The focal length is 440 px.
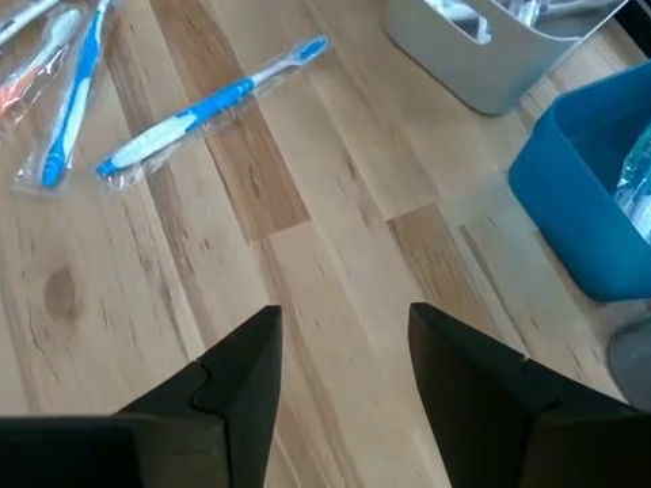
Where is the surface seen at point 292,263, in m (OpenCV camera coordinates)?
(-0.020, 0.012, 0.265)

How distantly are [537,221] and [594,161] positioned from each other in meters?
0.076

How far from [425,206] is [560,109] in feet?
0.318

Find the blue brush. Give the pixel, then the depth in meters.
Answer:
(212, 105), 0.292 meters

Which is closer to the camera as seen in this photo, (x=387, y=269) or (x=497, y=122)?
(x=387, y=269)

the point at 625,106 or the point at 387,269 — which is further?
the point at 625,106

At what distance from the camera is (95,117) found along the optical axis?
0.933 feet

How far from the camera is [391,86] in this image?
0.325 metres

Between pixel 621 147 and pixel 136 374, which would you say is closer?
pixel 136 374

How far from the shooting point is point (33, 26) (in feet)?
0.994

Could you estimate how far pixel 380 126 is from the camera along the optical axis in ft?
1.018

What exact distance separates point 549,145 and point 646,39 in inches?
8.11

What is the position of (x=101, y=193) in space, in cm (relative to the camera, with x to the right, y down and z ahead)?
(-13.9, -3.1, 26.6)

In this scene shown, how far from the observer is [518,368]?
7.2cm

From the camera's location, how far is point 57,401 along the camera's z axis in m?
0.221

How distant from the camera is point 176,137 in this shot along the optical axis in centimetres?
28.4

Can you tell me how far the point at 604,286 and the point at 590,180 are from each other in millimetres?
70

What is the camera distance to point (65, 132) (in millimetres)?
275
